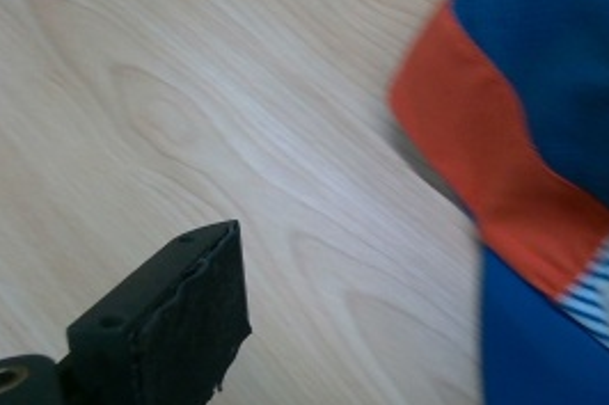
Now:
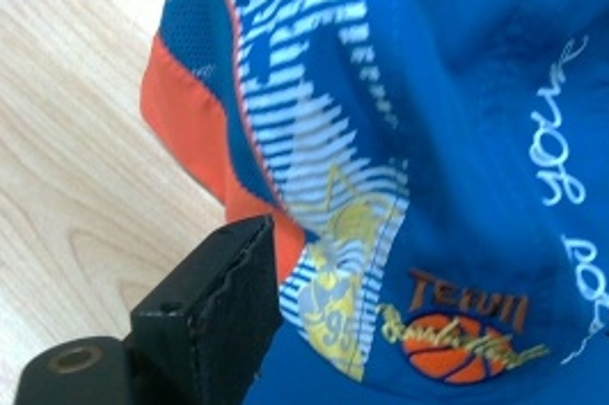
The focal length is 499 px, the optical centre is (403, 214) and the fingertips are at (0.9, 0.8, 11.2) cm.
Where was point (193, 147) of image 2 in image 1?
[449, 138]
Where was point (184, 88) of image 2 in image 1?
[460, 65]
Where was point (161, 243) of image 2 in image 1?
[393, 250]
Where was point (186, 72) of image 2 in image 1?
[470, 44]
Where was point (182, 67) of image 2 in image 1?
[466, 39]
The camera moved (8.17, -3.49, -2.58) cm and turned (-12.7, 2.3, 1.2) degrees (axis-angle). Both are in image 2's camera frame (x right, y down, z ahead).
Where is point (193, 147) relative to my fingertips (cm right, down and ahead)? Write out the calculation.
Same point in image 1: (449, 138)
Lens distortion: small
With the camera's turn undone = (449, 138) rotated by (12.7, -2.3, -1.2) degrees = (428, 18)
Parallax in x = 428 - 193 = 235 px
Pixels from centre = 428 - 403 = 25 px
Depth = (focal length * move right - pixels from centre * move ahead) / parallax = (499 * 8.17 - 25 * (-2.58)) / 235 = (4076.83 - (-64.5)) / 235 = 4141.33 / 235 = 17.6 cm
Right of the camera = (x - centre x) * depth / focal length = (193 - 403) * 17.6 / 499 = -7.4 cm
Down from the camera = (y - centre y) * depth / focal length = (147 - 214) * 17.6 / 499 = -2.4 cm
From the fingertips = (right, down, depth) - fingertips = (-7.4, -2.4, 17.6) - (0.9, 0.8, 11.2) = (-8.3, -3.2, 6.4) cm
Is that point where the fingertips would close? no
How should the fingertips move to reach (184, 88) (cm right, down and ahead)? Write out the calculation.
Same point in image 1: (460, 65)
Lens distortion: small
With the camera's turn undone = (460, 65) rotated by (12.7, -2.3, -1.2) degrees = (440, -67)
Parallax in x = 440 - 184 = 256 px
Pixels from centre = 440 - 403 = 37 px
Depth = (focal length * move right - pixels from centre * move ahead) / parallax = (499 * 8.17 - 37 * (-2.58)) / 256 = (4076.83 - (-95.46)) / 256 = 4172.29 / 256 = 16.3 cm
Right of the camera = (x - centre x) * depth / focal length = (184 - 403) * 16.3 / 499 = -7.2 cm
Down from the camera = (y - centre y) * depth / focal length = (88 - 214) * 16.3 / 499 = -4.1 cm
From the fingertips = (right, down, depth) - fingertips = (-7.2, -4.1, 16.3) - (0.9, 0.8, 11.2) = (-8.1, -4.9, 5.1) cm
Is that point where the fingertips would close? no
